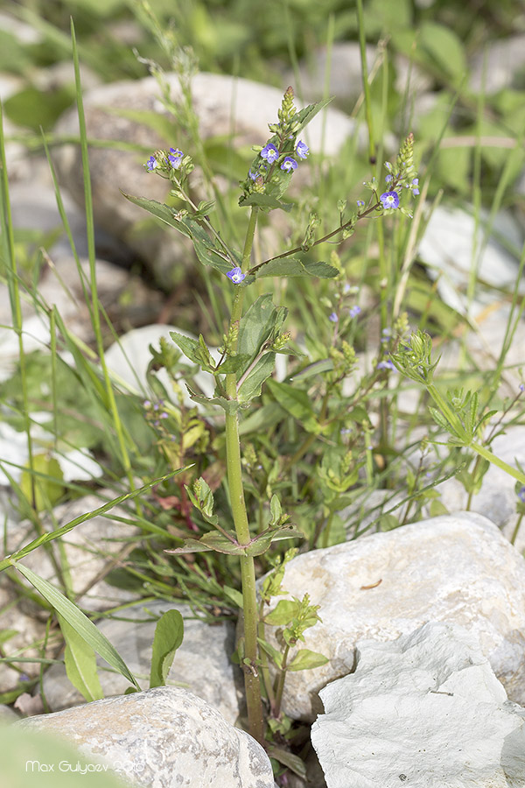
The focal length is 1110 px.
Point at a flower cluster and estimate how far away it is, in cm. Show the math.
Pixel: (277, 151)
Opposite edges: (259, 193), (292, 90)
Span in the image = √((292 − 259)² + (193 − 90)²) = 108 px
Real span ≈ 3.2 cm
Distance from the camera = focal length × real span / span in the image = 1110 × 3.2 / 108 = 32.9 cm
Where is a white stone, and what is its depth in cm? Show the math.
Pixel: (185, 668)
Opposite edges: (45, 673), (229, 657)
Span in the image = √((229 − 45)² + (673 − 657)²) = 185 px
Real span ≈ 7.1 cm
Distance from the camera = focal length × real span / span in the image = 1110 × 7.1 / 185 = 42.6 cm
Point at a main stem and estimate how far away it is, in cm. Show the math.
Pixel: (242, 518)
Opposite edges: (251, 212), (260, 742)
Span in the image = √((260 − 251)² + (742 − 212)²) = 530 px
Real span ≈ 17.3 cm
Distance from the camera = focal length × real span / span in the image = 1110 × 17.3 / 530 = 36.2 cm
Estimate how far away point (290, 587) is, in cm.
41.1
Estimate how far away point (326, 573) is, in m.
0.411
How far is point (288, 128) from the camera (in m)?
0.324
